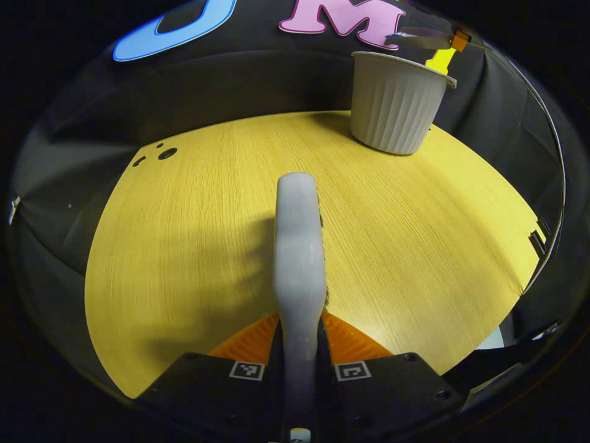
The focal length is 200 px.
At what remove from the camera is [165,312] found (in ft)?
0.537

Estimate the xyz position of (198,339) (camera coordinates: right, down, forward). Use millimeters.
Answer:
(-100, 136, 149)

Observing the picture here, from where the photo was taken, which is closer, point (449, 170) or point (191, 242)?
point (191, 242)

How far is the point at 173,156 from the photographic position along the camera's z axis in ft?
1.096

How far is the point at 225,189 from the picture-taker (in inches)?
10.59

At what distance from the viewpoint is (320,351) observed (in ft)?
0.280

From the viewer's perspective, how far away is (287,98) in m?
0.403

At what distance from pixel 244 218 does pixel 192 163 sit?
0.605ft

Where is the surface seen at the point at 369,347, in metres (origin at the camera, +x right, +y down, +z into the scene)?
(0.041, 0.081, 0.083)

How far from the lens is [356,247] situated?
21.6 centimetres

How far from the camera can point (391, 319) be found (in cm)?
16.3

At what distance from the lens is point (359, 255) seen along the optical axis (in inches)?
8.28

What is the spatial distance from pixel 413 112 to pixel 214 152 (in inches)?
14.65

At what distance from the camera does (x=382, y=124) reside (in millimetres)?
292

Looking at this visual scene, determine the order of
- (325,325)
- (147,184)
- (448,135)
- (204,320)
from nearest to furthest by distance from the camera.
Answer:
(325,325) < (204,320) < (147,184) < (448,135)

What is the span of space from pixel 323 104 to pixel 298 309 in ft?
1.794

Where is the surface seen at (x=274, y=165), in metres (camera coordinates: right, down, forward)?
(-0.034, -0.102, 0.305)

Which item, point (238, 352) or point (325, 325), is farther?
point (325, 325)

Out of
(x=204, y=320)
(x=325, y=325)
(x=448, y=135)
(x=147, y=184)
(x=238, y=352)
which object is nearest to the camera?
(x=238, y=352)

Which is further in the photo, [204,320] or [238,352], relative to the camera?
[204,320]

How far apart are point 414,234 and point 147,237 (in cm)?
36.7

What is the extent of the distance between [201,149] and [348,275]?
369 mm

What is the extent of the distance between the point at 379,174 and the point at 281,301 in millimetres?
282
